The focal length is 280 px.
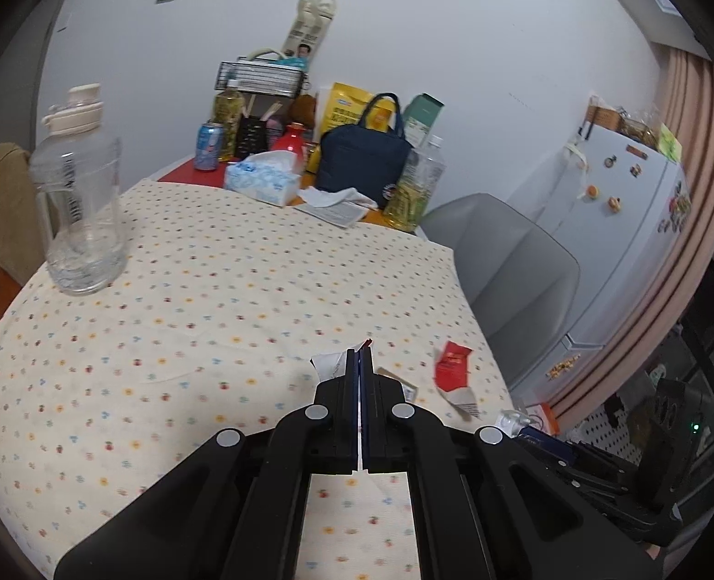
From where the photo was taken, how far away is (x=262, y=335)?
279mm

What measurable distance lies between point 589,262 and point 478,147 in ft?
2.084

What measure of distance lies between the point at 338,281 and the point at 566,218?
1.071 meters

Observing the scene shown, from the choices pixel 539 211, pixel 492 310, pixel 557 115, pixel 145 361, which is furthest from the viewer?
pixel 539 211

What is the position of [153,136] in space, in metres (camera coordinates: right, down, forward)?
(-0.769, -0.576, 0.737)

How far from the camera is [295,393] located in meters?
0.243

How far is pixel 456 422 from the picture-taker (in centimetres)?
27.2

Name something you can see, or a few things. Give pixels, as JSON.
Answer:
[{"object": "torn wrapper scrap", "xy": [327, 364]}]

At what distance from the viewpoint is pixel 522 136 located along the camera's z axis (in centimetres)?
88.6

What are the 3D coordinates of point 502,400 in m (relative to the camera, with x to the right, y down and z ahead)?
(0.193, 0.147, 0.318)

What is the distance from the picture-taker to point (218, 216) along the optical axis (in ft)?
1.389

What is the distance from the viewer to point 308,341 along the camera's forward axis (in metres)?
0.297

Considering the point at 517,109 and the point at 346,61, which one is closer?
the point at 346,61

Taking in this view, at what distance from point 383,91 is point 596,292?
3.507 feet

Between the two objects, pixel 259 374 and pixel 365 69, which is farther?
pixel 365 69

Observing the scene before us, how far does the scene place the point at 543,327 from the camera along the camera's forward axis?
0.525m

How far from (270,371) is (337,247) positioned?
0.885 ft

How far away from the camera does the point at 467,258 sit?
28.37 inches
